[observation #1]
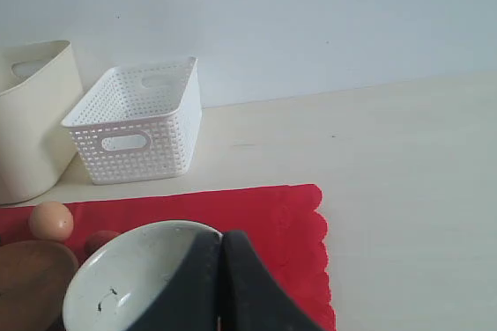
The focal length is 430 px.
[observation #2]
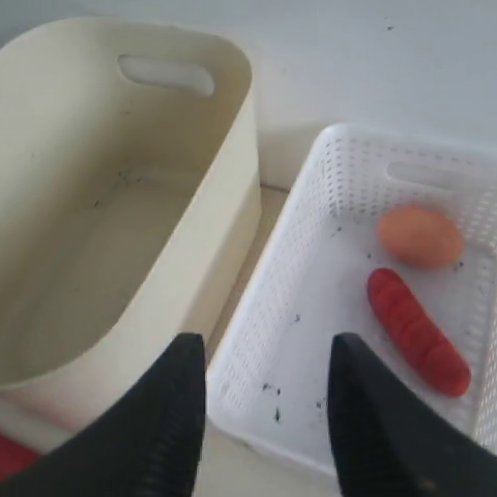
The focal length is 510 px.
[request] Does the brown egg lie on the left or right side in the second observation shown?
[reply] right
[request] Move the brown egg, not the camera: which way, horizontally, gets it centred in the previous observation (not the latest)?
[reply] right
